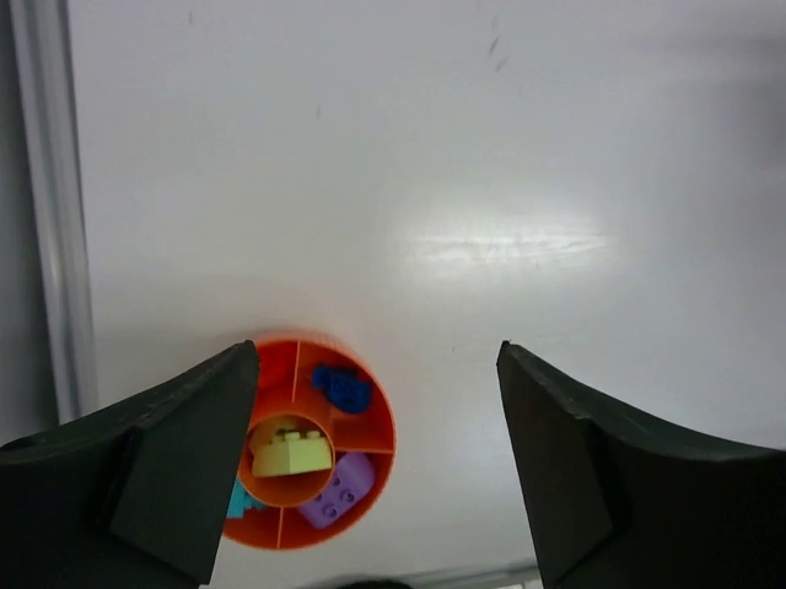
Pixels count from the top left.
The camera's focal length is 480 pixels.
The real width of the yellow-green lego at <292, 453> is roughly 0.025 meters.
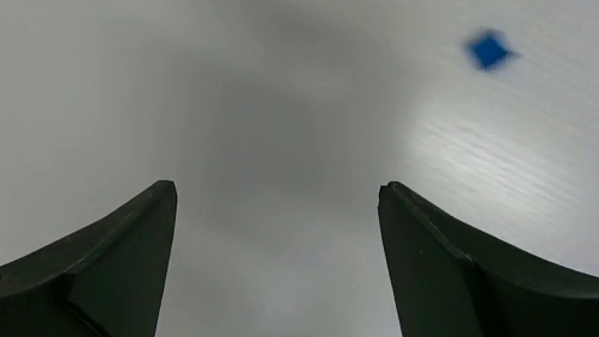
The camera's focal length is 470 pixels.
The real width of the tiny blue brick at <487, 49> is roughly 0.015 meters.
